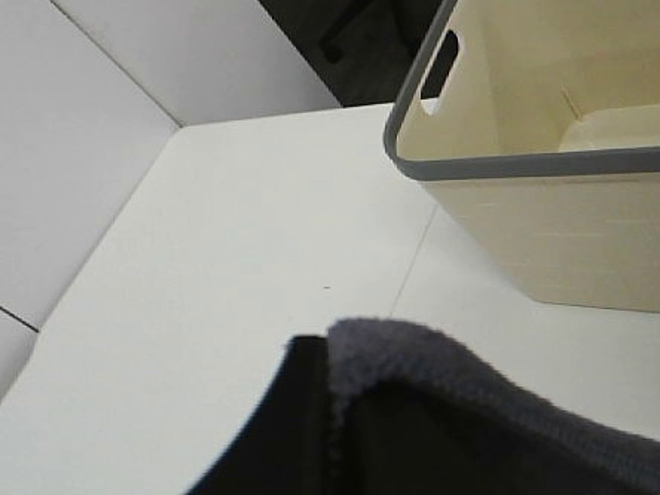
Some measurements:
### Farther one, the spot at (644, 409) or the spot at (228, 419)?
The spot at (228, 419)

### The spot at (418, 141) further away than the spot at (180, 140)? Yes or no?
No

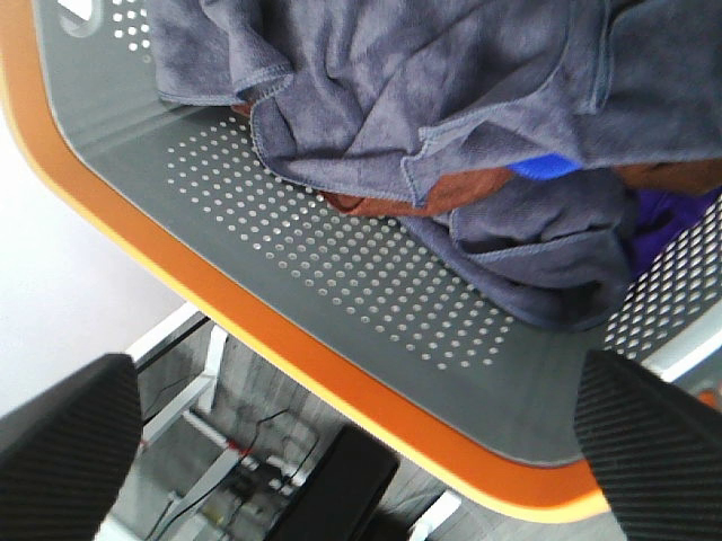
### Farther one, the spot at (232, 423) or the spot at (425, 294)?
The spot at (232, 423)

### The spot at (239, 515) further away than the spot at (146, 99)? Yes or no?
Yes

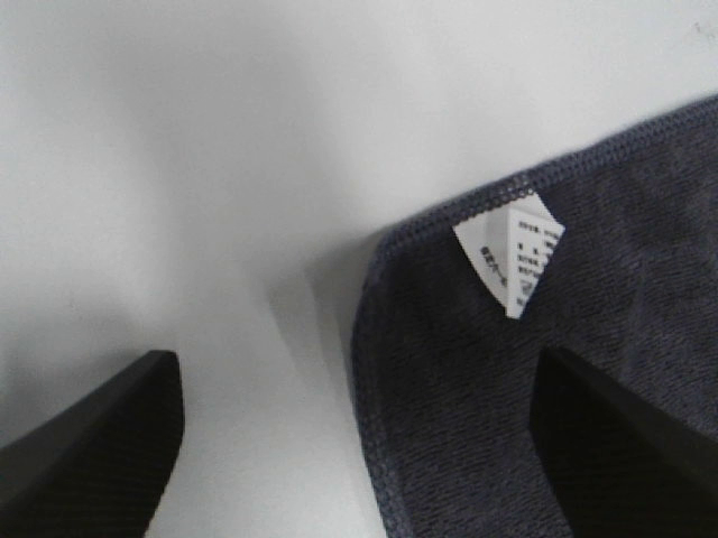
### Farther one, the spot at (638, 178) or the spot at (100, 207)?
The spot at (638, 178)

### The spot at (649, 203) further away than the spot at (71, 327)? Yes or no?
Yes

